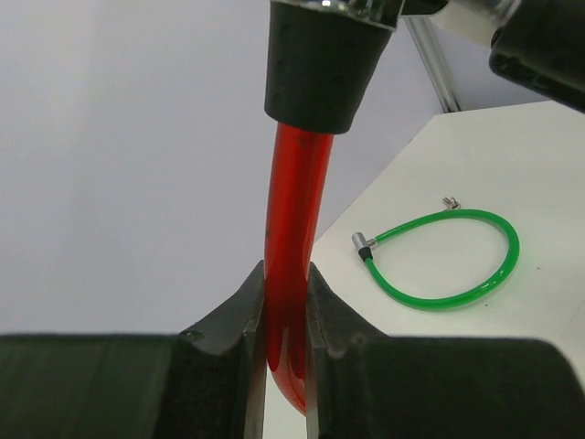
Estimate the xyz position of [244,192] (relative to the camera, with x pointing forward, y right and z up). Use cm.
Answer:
(64.8, -9.2, 5.8)

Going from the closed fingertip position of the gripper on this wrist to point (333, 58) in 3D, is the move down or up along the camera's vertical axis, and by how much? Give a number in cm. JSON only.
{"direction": "up", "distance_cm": 5.0}

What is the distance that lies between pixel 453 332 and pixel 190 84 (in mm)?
525

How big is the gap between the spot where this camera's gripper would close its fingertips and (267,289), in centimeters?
4.5

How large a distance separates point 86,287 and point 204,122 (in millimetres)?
322

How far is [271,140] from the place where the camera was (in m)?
0.66

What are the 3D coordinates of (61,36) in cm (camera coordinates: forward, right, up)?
(47.8, -31.8, 25.7)

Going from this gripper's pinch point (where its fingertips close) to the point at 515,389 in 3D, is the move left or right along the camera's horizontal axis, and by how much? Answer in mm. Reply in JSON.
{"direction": "right", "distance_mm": 24}

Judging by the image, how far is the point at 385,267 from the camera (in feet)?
1.86

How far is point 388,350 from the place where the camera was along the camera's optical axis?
3.3cm

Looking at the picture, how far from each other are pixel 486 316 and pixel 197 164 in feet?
1.57

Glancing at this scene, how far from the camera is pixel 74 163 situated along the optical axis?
50.9cm

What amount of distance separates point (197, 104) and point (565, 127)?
59.6 centimetres

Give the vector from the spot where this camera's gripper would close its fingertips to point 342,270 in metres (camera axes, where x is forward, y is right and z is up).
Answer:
(0.476, 0.087, -0.062)

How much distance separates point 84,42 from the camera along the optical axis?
491 mm

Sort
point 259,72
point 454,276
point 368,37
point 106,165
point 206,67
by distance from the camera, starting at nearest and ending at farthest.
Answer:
point 368,37
point 454,276
point 106,165
point 206,67
point 259,72

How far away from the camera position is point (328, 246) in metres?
0.70

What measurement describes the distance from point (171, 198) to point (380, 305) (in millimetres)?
372

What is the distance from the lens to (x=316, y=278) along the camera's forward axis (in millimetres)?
120

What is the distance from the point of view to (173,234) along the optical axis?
1.958ft

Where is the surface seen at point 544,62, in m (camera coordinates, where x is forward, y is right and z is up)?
(0.089, 0.063, 0.041)

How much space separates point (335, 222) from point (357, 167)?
0.13 meters

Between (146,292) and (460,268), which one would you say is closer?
(460,268)

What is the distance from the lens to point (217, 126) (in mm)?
603

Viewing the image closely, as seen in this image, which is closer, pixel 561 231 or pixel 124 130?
pixel 561 231

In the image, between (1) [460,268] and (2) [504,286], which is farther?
(1) [460,268]

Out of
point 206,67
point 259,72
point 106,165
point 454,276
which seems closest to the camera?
point 454,276
